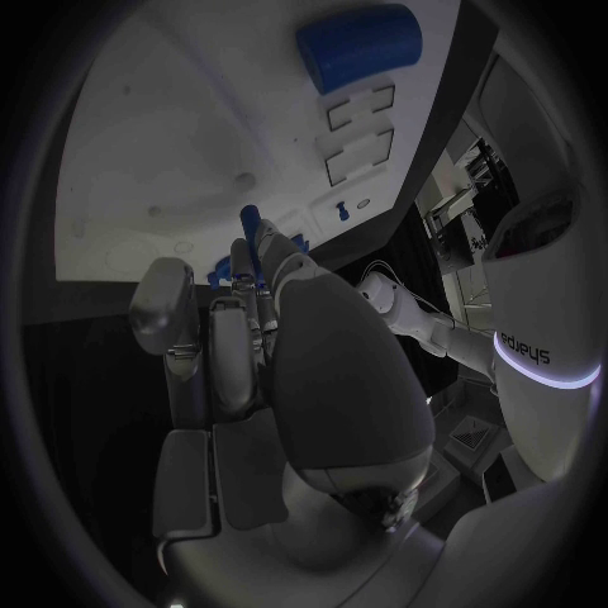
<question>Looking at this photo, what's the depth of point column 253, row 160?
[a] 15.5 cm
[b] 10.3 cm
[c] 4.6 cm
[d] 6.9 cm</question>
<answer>[b]</answer>
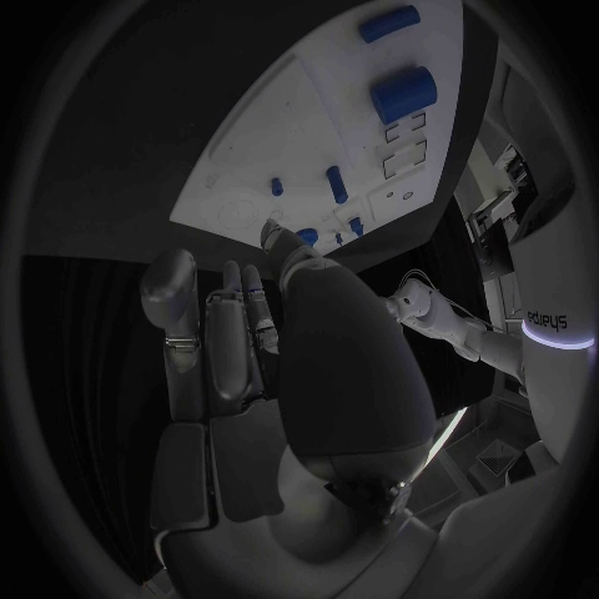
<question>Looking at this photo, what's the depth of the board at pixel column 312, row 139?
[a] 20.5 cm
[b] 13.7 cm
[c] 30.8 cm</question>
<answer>[b]</answer>
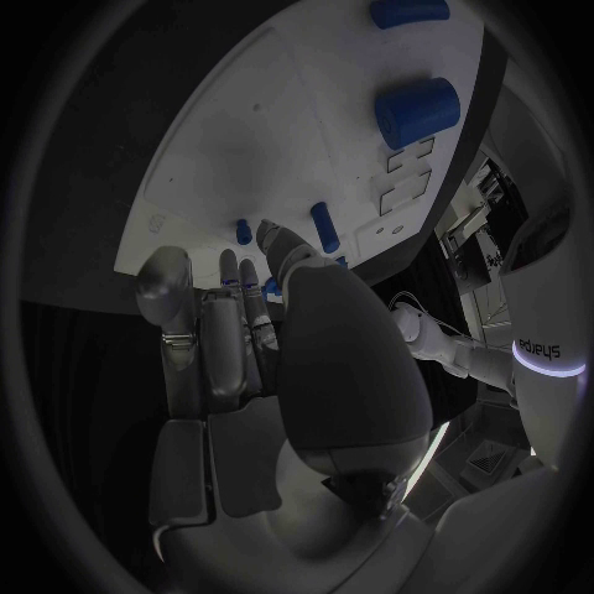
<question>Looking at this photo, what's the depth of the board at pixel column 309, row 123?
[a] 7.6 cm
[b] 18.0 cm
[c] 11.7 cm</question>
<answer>[a]</answer>
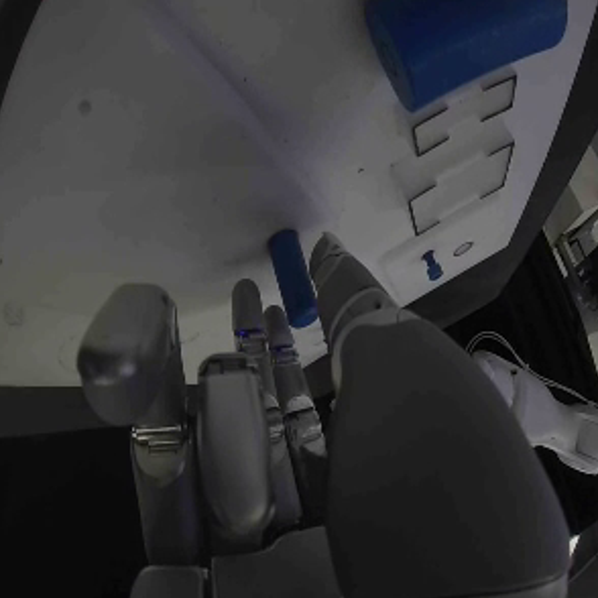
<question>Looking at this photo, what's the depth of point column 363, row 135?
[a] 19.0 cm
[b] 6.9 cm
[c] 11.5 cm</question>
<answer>[c]</answer>
